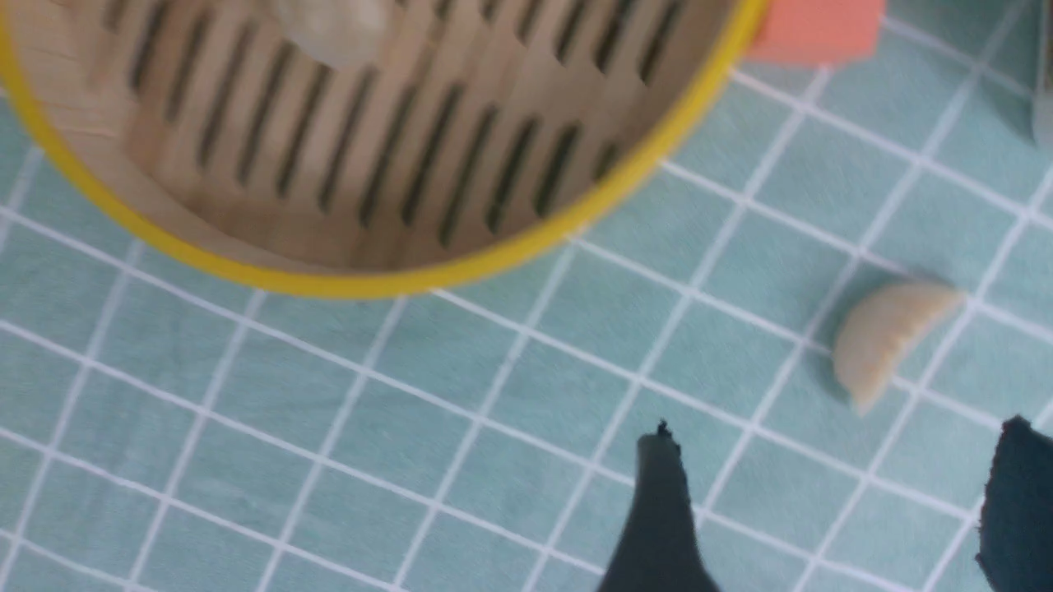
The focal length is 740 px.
On a slide of this picture viewed from its printed side, which way from the small cream crescent dumpling at x=890, y=321 is the round bamboo steamer at x=374, y=179, left or right?
Answer:
left
To keep the small cream crescent dumpling at x=890, y=321 in view, which half of the photo should you cover, the right or left?
Answer:
left
Treated as a south-up map, would the round bamboo steamer at x=374, y=179 lie to the north of the small cream crescent dumpling at x=890, y=321?
Answer:
no
